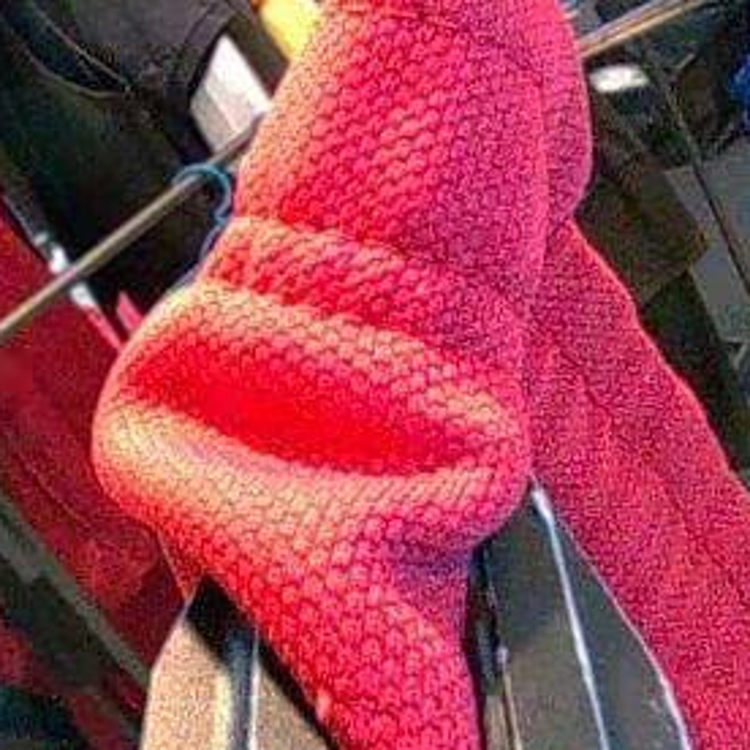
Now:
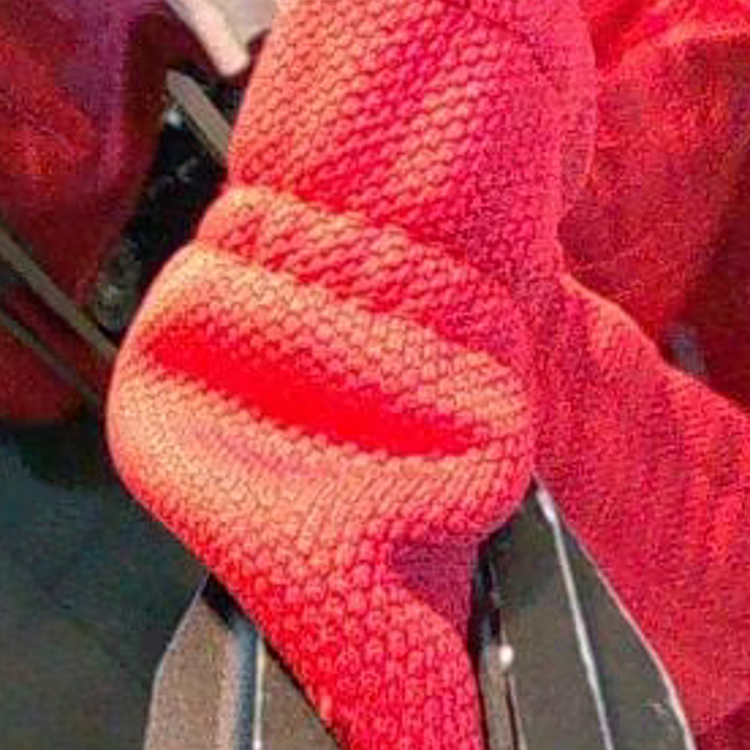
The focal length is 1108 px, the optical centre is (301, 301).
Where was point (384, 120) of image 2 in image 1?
moved
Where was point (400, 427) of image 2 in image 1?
moved
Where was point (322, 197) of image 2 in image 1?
moved
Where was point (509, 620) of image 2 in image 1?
on the gripper
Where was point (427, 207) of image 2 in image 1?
moved
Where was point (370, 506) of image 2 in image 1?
moved
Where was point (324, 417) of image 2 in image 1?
moved
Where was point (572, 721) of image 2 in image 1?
on the gripper
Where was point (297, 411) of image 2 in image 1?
moved
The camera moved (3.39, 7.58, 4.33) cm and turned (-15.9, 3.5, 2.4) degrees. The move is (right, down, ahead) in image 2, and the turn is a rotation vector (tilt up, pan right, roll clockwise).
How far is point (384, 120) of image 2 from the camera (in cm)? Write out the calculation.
Same point in image 1: it moved, so can't triangulate
Estimated depth ≈ 8.0 cm
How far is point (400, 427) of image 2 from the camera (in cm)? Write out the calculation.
Same point in image 1: it moved, so can't triangulate
Estimated depth ≈ 7.3 cm
